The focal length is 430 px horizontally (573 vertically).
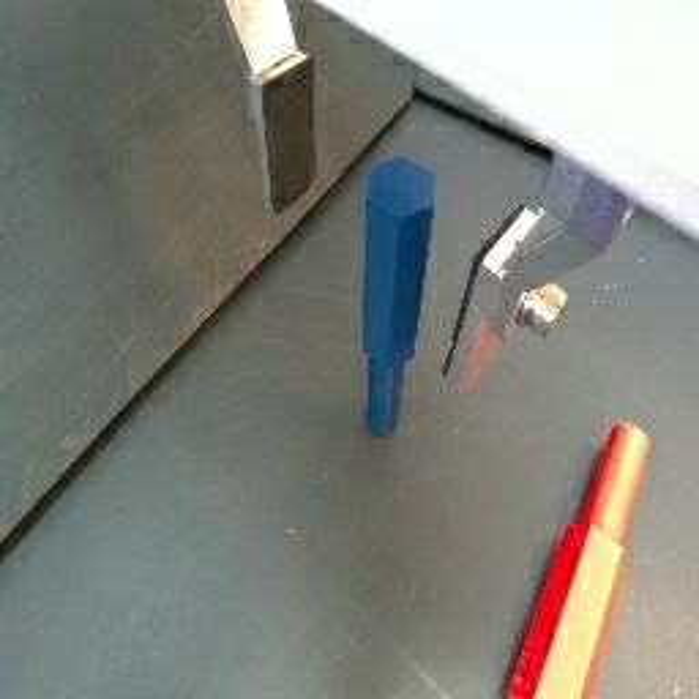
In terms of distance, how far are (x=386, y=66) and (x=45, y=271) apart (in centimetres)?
24.3

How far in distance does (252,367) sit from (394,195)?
0.122 m

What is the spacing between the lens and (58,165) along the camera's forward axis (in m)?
0.188

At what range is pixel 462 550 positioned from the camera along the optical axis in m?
0.175

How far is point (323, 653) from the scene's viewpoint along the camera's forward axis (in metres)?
0.158

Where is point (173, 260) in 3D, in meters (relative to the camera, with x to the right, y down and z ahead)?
(-0.085, -0.035, 0.216)

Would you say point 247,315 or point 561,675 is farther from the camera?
point 247,315

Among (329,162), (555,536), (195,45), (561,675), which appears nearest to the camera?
(561,675)

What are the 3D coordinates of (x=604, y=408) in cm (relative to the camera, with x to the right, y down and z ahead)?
(12.7, 2.0, 20.5)

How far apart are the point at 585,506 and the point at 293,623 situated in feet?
0.400

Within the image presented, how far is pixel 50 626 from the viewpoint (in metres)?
0.164

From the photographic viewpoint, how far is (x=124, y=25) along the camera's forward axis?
20.6 cm

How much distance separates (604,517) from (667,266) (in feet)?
0.497

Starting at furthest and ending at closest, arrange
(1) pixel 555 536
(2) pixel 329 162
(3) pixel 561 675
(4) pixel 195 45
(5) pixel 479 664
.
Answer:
(2) pixel 329 162, (4) pixel 195 45, (1) pixel 555 536, (5) pixel 479 664, (3) pixel 561 675

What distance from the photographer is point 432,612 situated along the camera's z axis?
0.164 metres

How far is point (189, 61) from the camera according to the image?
225 millimetres

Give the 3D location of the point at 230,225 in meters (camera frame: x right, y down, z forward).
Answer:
(-0.061, -0.053, 0.235)

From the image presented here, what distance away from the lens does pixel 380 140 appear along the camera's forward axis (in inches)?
12.38

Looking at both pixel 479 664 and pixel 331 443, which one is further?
pixel 331 443

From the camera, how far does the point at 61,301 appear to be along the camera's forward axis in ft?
0.612

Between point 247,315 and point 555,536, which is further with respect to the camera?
point 247,315

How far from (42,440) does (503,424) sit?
8.08 inches

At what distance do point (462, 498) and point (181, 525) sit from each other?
12.1 centimetres
